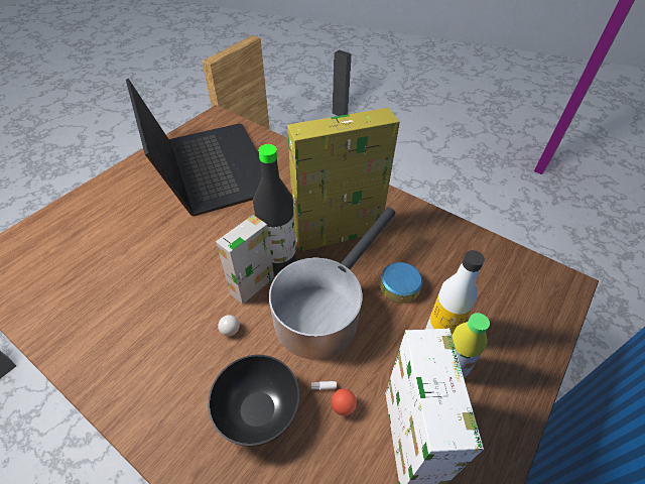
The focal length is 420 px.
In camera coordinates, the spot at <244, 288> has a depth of 833 mm.
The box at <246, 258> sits 783 mm from the camera.
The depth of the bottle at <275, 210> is 769 mm.
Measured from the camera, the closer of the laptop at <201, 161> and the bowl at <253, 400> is the bowl.
